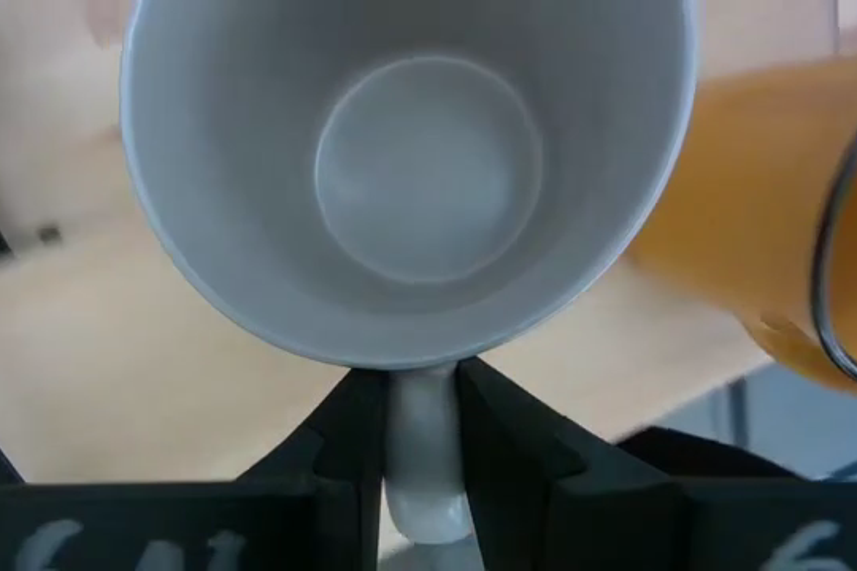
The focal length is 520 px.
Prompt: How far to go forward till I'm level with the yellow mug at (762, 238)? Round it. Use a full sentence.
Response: The fingertips would draw level with the yellow mug at (762, 238) after a forward move of 0.06 m.

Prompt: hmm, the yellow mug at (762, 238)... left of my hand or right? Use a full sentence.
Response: To center on the yellow mug at (762, 238), the arm must translate right.

